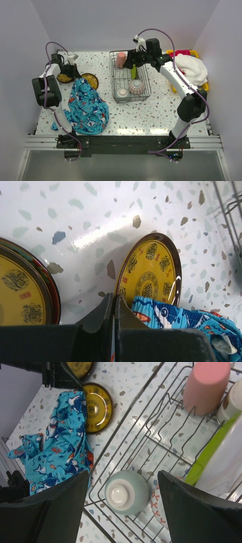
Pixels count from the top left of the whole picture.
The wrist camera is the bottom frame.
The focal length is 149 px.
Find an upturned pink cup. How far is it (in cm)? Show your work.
Pixel: (206, 386)
Edges: (187, 379), (224, 392)
Apparent size = sqrt((224 - 187)^2 + (392 - 379)^2) = 39 px
Physical size ≈ 6.7 cm
Distance from the camera = focal length * physical size / apparent size = 149 * 6.7 / 39 = 25.6 cm
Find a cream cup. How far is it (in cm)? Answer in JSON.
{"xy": [234, 398], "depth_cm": 23.5}
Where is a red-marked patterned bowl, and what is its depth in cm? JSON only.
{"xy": [157, 503], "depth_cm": 30.4}
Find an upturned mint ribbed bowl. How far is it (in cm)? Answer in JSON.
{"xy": [126, 492], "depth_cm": 31.6}
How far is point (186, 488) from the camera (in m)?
0.094
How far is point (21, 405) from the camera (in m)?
0.623
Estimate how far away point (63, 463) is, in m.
0.435
